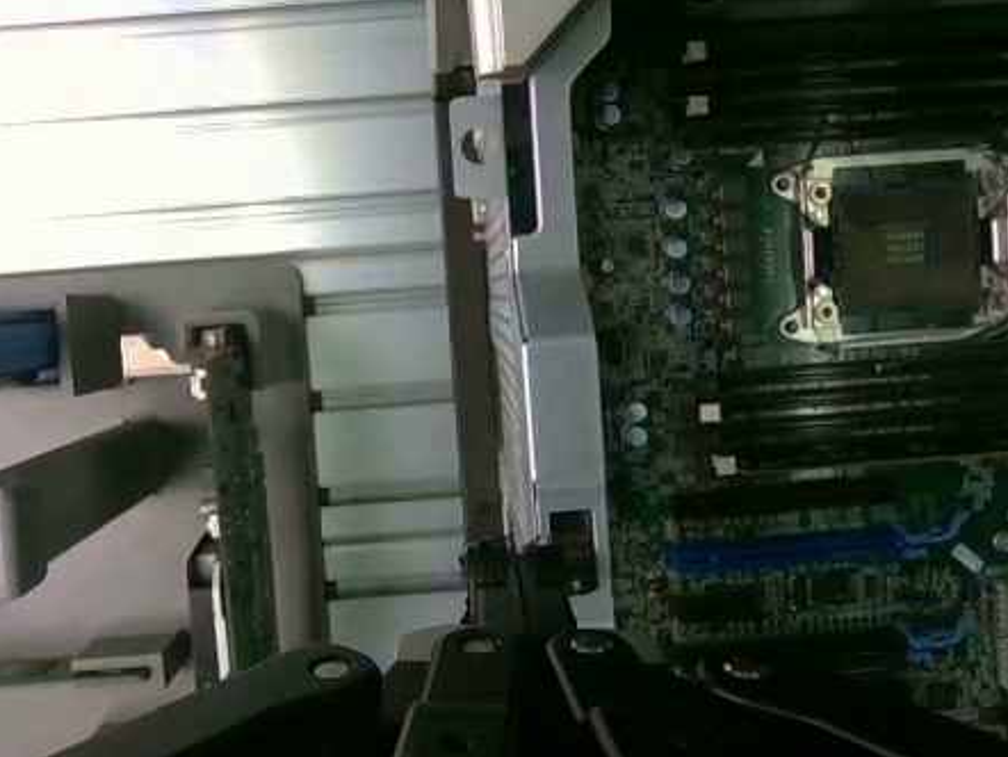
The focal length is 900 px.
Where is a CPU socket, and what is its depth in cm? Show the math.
Pixel: (901, 231)
Opposite edges: (802, 253), (1007, 243)
Apparent size = √((1007 - 802)² + (253 - 243)²) = 205 px
Real size ≈ 8.1 cm
Depth = focal length × real size / apparent size = 900 × 8.1 / 205 = 35.6 cm
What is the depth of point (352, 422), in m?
0.373
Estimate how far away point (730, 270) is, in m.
0.351
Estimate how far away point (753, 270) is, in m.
0.353
